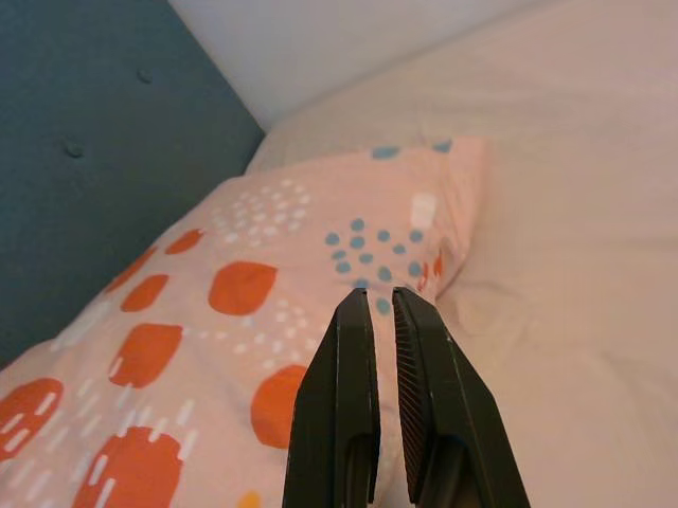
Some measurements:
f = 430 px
Find out if pixel <525, 184> is farther than 34 in from the camera
Answer in JSON.
Answer:
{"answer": false}
Is pixel <269, 200> less than 10 in out from the lens? Answer in JSON.
Answer:
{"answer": false}
How far away does pixel <194, 365> sit from the point where this was shot in inches? A rough figure will do. Answer in JSON.
Answer:
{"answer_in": 12}
Along the viewing direction, how far away is pixel <281, 450> in inches? A rough figure will do. Answer in JSON.
Answer:
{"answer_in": 10}
Distance of pixel <269, 200> relative to pixel <414, 60> in inches? A rough figure will do. Answer in JSON.
Answer:
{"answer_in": 21}
What distance separates pixel <414, 60> from the camera in inches? A rough figure will do. Answer in JSON.
Answer:
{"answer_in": 32}
